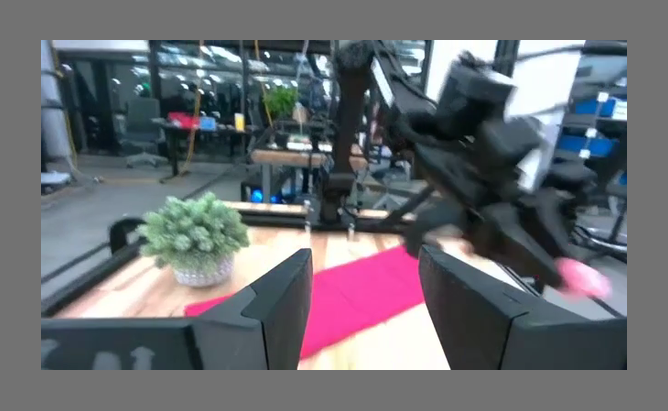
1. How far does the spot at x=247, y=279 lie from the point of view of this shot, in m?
0.51
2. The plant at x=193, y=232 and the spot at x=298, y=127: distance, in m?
2.44
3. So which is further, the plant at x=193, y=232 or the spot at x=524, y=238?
plant at x=193, y=232
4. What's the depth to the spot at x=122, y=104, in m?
4.14
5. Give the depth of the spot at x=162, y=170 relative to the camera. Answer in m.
4.33
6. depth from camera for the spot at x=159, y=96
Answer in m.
4.15
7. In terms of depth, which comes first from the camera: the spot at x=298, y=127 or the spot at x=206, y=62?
spot at x=298, y=127
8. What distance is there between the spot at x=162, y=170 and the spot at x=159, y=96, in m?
1.04
